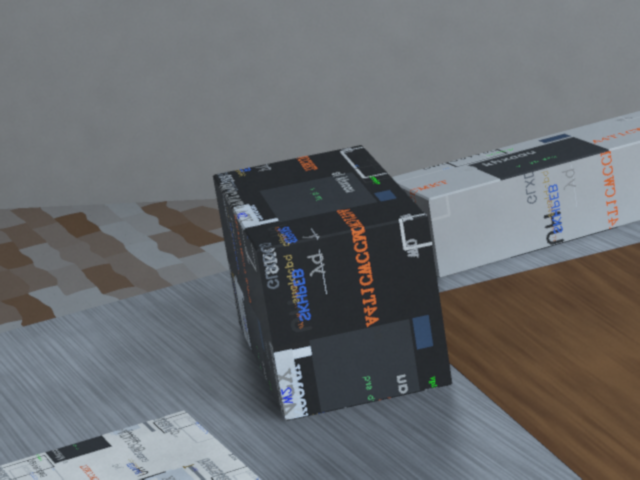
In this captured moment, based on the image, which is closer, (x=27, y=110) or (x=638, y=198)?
(x=638, y=198)

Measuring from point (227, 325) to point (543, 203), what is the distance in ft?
0.513

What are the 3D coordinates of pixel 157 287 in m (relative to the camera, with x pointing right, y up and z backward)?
(-0.259, -0.076, -3.267)

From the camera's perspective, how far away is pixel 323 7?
351.3 centimetres

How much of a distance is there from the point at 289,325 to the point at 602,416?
12.4 centimetres

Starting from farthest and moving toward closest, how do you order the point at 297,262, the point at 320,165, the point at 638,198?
the point at 638,198 > the point at 320,165 > the point at 297,262

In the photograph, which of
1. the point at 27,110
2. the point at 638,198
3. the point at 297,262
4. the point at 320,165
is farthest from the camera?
the point at 27,110

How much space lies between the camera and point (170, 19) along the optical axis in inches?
142.52

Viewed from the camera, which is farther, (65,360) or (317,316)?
(65,360)

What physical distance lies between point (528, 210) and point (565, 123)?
2524 millimetres

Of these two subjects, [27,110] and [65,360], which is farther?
[27,110]

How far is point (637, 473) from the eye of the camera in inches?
27.58

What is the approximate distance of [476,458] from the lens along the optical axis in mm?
734

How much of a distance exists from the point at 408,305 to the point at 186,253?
2.639 metres

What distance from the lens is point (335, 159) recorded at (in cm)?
88.0

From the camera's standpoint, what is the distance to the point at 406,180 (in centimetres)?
95.0

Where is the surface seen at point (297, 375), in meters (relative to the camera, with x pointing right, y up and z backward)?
(-0.009, -0.052, -0.790)

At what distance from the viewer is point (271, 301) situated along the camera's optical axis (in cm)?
78.0

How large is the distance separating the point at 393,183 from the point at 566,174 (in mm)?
139

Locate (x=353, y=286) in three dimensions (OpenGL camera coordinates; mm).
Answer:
(13, -18, -785)

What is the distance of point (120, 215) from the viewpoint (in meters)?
3.702

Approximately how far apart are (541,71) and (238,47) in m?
0.545

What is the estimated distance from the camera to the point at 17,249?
11.801 feet
